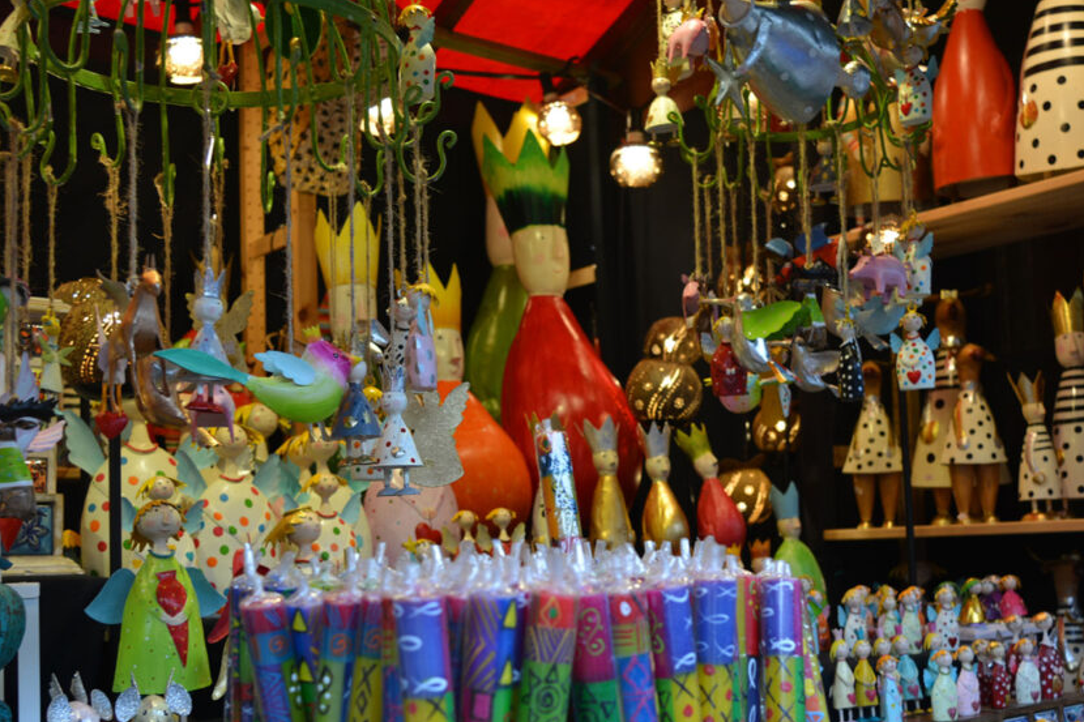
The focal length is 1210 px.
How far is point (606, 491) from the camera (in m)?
3.361
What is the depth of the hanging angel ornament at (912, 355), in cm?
216.4
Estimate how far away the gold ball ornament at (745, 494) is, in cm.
327.9
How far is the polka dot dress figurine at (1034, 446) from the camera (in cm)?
272.1
